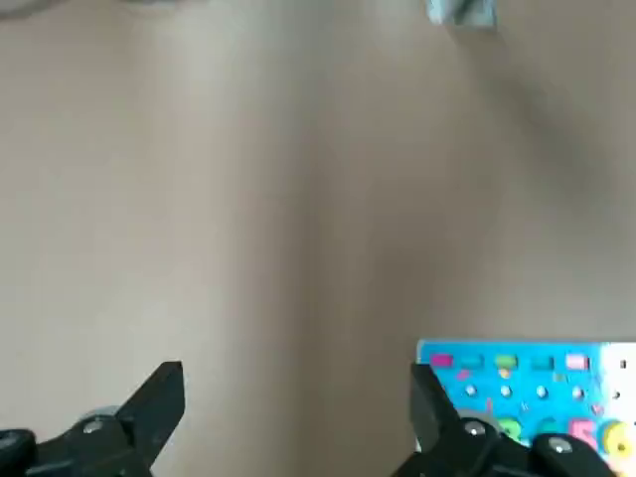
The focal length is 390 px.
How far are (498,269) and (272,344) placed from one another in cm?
26.5

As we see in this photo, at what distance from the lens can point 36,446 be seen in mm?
97

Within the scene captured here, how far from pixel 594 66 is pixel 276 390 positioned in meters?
0.512

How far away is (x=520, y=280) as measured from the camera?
42.7cm

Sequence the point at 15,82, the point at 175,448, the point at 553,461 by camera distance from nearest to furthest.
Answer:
the point at 553,461
the point at 175,448
the point at 15,82

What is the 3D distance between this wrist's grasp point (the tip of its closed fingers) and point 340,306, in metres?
0.276

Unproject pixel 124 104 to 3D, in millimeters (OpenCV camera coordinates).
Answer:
(-227, -162, 445)

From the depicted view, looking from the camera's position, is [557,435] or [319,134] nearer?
[557,435]

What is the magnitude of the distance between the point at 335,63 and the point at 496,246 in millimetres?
278

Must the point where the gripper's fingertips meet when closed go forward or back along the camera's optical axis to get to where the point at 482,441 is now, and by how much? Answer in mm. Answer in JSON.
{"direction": "back", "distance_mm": 66}

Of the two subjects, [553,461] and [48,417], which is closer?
[553,461]

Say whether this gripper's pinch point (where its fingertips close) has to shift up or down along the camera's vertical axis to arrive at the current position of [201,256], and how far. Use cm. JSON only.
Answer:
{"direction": "up", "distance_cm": 3.6}

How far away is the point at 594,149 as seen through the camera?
1.414 feet

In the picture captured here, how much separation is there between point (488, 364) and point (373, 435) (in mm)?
149

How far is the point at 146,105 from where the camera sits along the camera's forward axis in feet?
1.458

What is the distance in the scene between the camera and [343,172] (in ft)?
1.432

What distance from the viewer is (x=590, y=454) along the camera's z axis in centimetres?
8.6

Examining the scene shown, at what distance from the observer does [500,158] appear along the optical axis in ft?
1.420

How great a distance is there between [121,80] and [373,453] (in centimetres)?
51.1

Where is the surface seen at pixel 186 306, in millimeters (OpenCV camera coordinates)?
(-149, 70, 431)

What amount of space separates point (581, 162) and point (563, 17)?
16.8 centimetres

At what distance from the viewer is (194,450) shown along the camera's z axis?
421mm

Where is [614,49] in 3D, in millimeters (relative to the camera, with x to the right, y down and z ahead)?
(334, -221, 434)

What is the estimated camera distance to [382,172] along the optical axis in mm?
435

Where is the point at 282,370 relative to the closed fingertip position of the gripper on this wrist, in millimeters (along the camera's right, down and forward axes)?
(-33, 89, 269)

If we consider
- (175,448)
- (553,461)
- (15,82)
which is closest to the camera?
(553,461)
